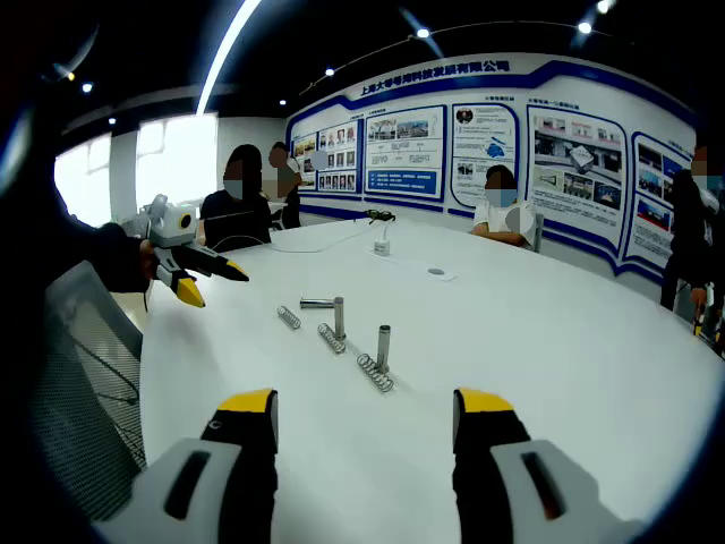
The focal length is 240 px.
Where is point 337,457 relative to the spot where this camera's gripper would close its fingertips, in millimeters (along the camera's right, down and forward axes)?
(-27, 79, 26)

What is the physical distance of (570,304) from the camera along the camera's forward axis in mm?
393

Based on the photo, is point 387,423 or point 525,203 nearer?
point 387,423

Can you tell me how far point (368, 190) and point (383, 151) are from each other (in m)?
0.572

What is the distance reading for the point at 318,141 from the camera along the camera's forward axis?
135.04 inches

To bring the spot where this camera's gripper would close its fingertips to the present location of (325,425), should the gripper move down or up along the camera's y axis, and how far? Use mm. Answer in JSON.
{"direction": "down", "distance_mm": 67}

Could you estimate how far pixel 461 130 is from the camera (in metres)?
1.827

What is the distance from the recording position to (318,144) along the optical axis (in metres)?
3.457

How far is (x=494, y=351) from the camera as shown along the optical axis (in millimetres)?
275

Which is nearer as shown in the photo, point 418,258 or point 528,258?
point 418,258

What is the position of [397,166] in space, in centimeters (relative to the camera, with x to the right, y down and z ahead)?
(35.9, -131.7, 251.8)

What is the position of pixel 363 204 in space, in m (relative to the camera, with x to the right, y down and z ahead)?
(-0.038, -1.015, 3.093)

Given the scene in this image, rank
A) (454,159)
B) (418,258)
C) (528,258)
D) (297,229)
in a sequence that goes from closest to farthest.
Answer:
(418,258) → (528,258) → (297,229) → (454,159)

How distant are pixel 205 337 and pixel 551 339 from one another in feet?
1.723

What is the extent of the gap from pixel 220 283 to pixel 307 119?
430.6cm

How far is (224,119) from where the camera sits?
10.675 feet

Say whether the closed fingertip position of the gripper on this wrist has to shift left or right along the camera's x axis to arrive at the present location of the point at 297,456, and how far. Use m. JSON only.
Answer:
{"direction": "left", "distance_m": 0.059}

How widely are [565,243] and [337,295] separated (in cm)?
200.3

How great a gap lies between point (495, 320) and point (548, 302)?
192 millimetres

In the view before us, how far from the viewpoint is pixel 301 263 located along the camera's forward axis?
0.571 metres

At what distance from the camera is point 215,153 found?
3404 mm

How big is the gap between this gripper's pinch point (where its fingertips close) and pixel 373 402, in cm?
10.1

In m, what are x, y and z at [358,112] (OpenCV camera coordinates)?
(-0.100, -2.279, 2.671)

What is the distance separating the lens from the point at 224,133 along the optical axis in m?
3.372

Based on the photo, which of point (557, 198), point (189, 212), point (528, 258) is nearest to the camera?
point (189, 212)

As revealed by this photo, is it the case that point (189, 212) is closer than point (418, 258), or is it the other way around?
point (189, 212)

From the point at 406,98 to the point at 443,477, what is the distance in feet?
9.904
